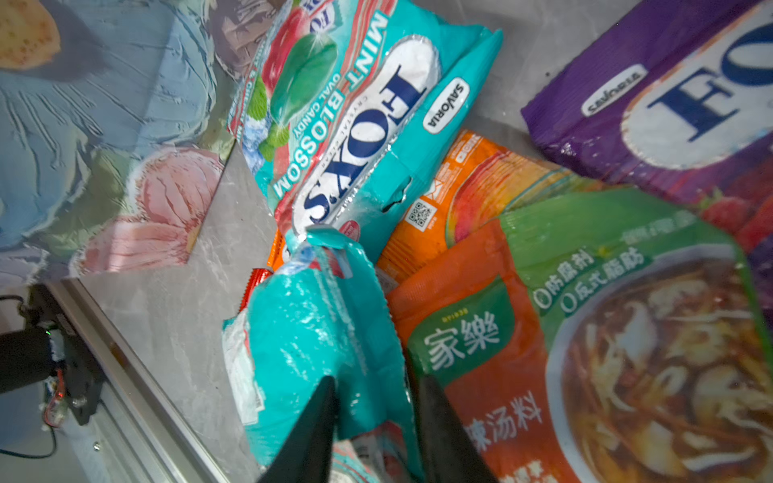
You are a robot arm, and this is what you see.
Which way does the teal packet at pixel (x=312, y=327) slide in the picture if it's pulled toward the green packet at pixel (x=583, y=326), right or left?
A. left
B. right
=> B.
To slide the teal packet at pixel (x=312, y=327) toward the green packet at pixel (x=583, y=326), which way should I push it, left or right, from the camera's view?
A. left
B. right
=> B.
